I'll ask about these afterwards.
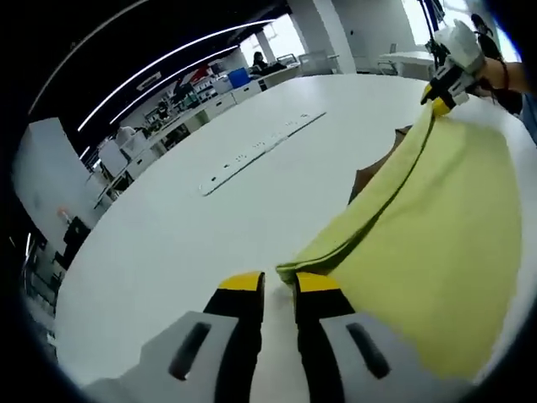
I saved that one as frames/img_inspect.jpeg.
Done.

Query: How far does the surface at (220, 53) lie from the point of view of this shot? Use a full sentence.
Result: The z-distance from the camera to the surface at (220, 53) is 4725 mm.
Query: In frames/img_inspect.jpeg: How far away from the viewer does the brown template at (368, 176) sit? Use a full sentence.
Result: From the lens, the brown template at (368, 176) is about 168 mm away.
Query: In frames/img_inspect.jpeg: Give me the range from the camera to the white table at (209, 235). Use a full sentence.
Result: The image puts the white table at (209, 235) at a depth of 207 mm.
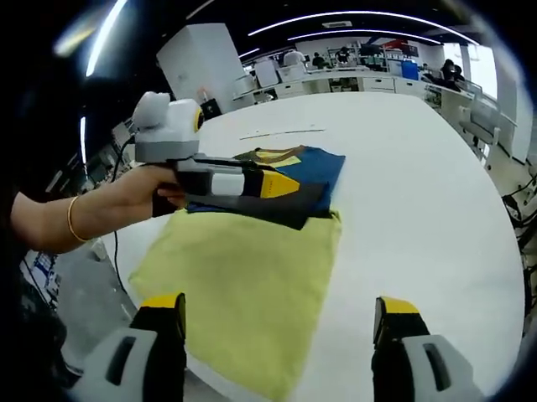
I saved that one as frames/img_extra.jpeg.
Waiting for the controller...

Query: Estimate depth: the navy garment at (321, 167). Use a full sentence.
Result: The camera is separated from the navy garment at (321, 167) by 314 mm.
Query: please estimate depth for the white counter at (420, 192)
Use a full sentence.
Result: The distance from the camera to the white counter at (420, 192) is 211 mm.
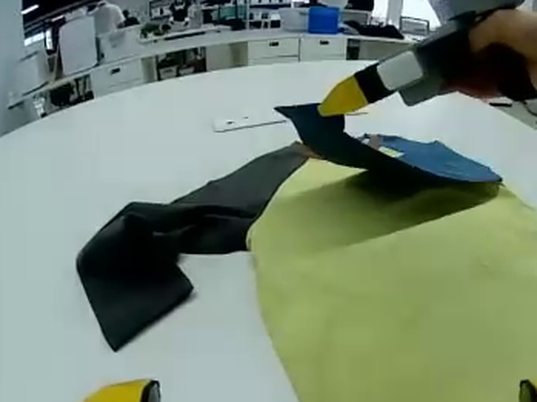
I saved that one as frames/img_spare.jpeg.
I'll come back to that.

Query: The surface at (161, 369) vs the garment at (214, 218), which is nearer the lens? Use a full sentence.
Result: Looking at the surface at (161, 369) and the garment at (214, 218), what sits nearer the lens is the surface at (161, 369).
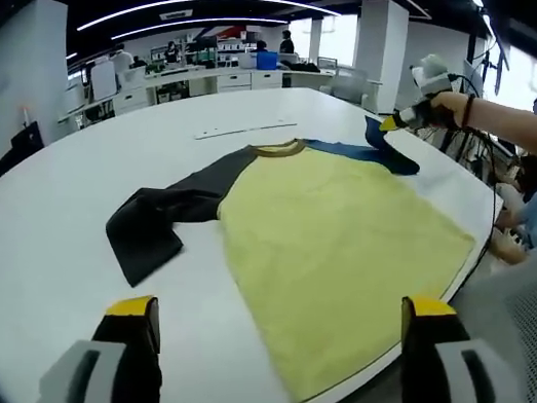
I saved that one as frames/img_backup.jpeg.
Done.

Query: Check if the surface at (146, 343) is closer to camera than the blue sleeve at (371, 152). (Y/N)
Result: Y
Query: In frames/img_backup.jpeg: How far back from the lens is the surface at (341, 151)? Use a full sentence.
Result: The surface at (341, 151) appears at a camera distance of 473 mm.
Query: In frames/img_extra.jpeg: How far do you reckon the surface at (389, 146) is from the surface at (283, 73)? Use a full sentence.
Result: The segment joining the surface at (389, 146) and the surface at (283, 73) has a length of 2235 mm.
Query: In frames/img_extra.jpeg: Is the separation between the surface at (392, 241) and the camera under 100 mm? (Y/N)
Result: N
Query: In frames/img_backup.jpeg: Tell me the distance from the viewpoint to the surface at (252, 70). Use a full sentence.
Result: Measured from the camera, the surface at (252, 70) is 2294 mm away.
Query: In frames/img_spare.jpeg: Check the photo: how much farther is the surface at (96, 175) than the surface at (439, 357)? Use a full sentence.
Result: Along the optical axis, the surface at (96, 175) lies beyond the surface at (439, 357) by 280 mm.
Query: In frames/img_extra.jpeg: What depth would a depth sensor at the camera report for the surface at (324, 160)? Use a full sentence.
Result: The z-distance from the camera to the surface at (324, 160) is 329 mm.
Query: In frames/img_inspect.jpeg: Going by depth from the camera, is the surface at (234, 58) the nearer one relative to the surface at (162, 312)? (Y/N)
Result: N
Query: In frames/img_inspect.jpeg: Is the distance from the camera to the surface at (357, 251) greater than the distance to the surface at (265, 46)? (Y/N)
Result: N
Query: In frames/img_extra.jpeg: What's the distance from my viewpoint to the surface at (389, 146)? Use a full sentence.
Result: From the lens, the surface at (389, 146) is about 312 mm away.
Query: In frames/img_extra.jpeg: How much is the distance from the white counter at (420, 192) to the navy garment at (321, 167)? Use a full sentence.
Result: The white counter at (420, 192) and the navy garment at (321, 167) sit about 184 mm from each other.
